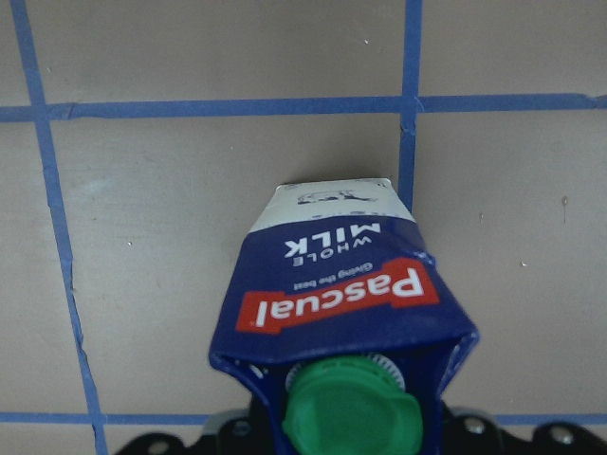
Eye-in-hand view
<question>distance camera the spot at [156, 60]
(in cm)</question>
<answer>27.2 centimetres.</answer>
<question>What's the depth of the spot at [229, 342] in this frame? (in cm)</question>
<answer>12.4 centimetres.</answer>
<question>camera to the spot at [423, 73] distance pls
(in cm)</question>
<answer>26.9 centimetres.</answer>
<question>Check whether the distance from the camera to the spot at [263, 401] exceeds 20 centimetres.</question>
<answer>Nope.</answer>
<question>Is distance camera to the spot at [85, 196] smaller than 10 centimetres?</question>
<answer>Nope.</answer>
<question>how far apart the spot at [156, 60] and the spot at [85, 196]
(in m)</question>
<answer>0.105 metres.</answer>
